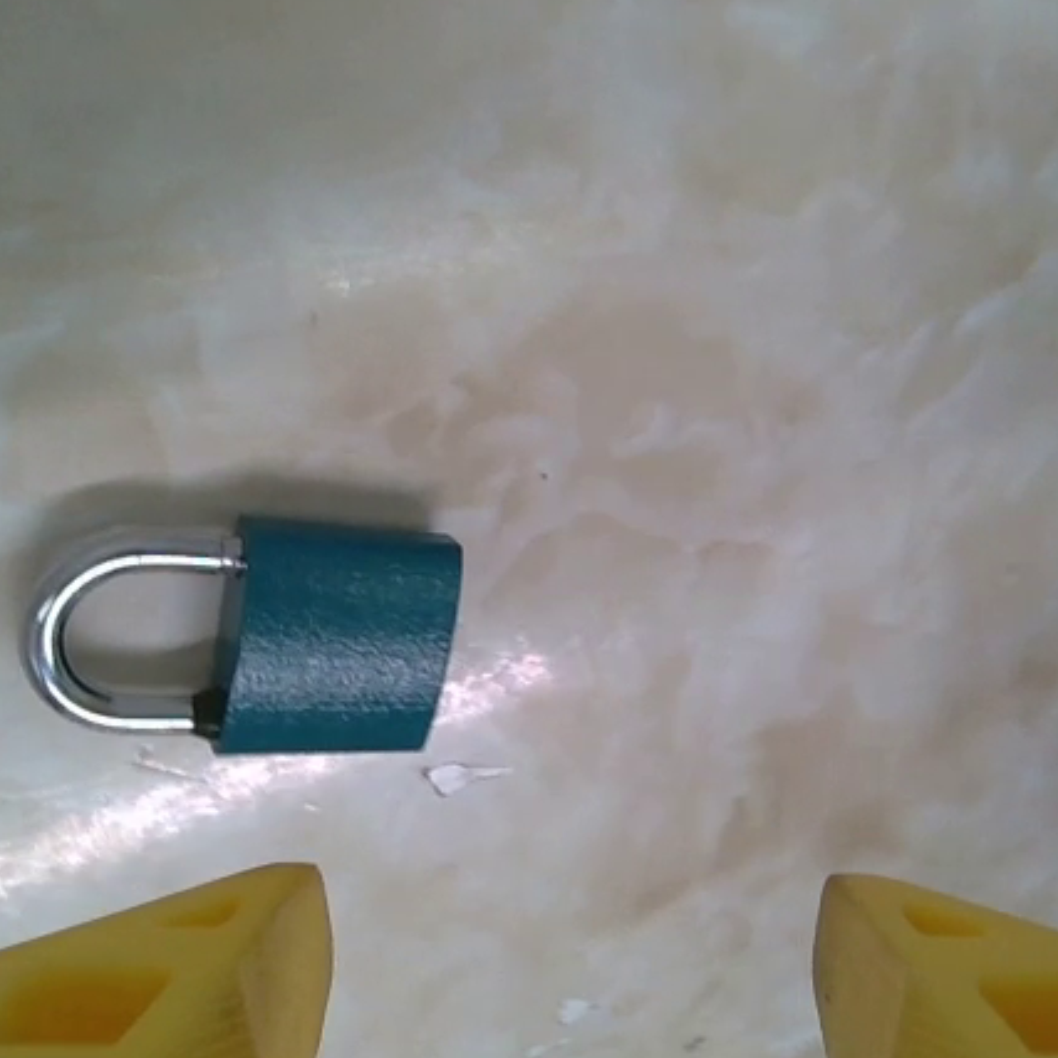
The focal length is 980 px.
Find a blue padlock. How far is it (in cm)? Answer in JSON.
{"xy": [338, 628], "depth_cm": 14.9}
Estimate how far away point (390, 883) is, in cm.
18.5
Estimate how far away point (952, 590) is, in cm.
23.9
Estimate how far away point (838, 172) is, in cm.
18.6
